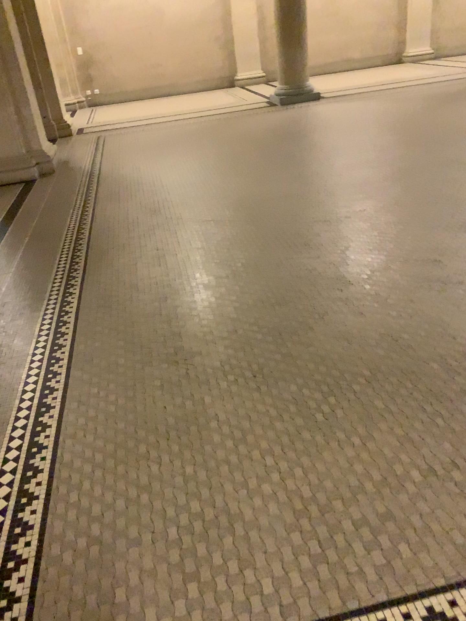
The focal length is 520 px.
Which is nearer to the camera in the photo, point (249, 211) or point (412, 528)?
point (412, 528)

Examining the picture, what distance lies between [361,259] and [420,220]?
2.41 ft

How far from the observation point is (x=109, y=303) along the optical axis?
2.98m

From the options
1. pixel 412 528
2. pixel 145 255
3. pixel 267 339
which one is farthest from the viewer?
pixel 145 255

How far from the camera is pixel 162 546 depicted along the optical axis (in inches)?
59.9

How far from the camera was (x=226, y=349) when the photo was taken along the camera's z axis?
95.3 inches

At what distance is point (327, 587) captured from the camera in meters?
1.36

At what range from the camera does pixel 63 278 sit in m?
3.37

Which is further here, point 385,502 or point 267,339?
point 267,339

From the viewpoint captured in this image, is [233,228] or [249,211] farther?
[249,211]

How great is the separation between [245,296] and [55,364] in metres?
1.05

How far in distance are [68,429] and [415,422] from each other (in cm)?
133

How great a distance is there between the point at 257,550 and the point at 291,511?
0.54 feet

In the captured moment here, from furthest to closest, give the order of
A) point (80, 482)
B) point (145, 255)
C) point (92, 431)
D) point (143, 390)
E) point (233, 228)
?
point (233, 228) → point (145, 255) → point (143, 390) → point (92, 431) → point (80, 482)

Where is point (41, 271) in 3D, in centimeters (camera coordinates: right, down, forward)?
(-130, -22, 351)

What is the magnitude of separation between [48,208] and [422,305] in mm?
3593

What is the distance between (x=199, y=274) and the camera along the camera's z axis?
3.19 meters

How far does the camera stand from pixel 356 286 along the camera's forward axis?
2.81 metres

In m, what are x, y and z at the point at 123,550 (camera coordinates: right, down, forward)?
(-0.32, 0.73, 1.52)

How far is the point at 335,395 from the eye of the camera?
2.04 m

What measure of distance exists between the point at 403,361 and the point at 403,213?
1.82m

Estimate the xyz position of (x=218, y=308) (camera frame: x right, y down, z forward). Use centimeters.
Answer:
(-7, 2, 278)

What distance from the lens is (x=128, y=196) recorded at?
4.87 meters
